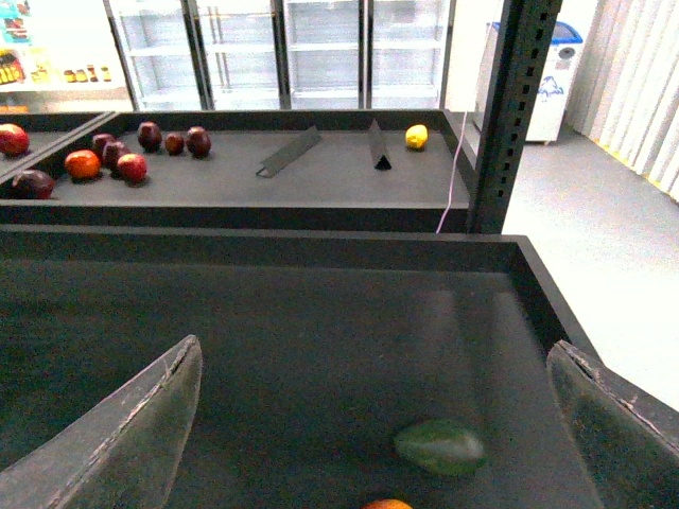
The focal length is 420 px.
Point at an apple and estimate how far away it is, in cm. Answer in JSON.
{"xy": [15, 140], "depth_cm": 136.4}
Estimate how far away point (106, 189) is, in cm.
112.2
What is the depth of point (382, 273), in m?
0.80
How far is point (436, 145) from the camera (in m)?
1.35
